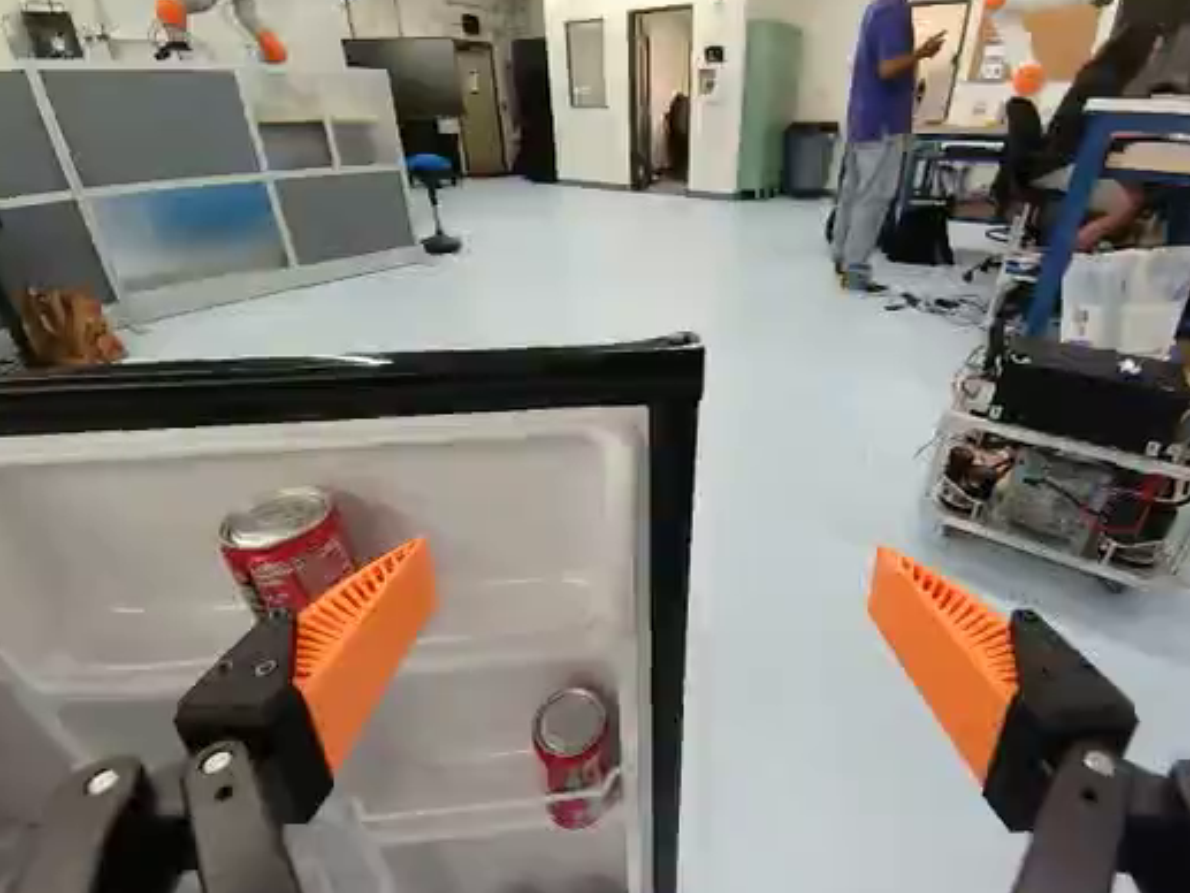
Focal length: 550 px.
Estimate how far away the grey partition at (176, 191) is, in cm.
283.8
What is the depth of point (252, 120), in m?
3.08
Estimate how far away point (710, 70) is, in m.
6.28
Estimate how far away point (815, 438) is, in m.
1.87
